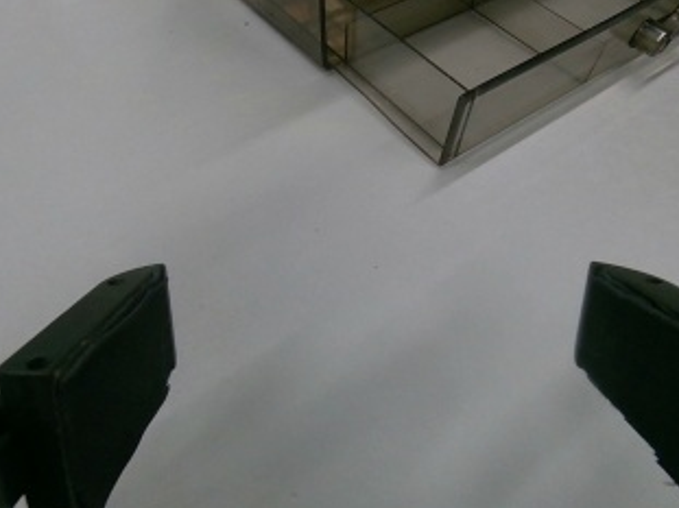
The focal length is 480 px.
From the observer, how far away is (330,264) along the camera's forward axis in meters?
0.147

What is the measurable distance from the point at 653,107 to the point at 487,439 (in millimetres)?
153

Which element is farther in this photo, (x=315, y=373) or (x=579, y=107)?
(x=579, y=107)

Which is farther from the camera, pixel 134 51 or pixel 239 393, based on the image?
pixel 134 51

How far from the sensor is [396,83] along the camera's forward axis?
0.176 meters

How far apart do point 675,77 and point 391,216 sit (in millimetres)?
143

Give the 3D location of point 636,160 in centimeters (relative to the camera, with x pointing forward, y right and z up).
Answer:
(17.4, 10.7, 3.4)

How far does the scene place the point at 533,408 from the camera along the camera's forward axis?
124 millimetres

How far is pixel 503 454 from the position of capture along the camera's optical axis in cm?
11.7

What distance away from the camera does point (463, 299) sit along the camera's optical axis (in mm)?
141

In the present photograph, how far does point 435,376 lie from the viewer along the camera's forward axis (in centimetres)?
12.8

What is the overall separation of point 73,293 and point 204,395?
0.054 meters

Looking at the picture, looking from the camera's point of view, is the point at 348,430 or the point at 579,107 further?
the point at 579,107

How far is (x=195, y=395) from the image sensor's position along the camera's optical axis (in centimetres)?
12.4

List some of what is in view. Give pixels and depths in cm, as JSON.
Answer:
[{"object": "drawer", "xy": [470, 70], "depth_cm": 20.1}]

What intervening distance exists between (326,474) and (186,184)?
106mm

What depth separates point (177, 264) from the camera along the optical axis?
0.147 meters

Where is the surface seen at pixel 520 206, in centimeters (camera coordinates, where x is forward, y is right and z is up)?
(16.1, 6.1, 1.6)
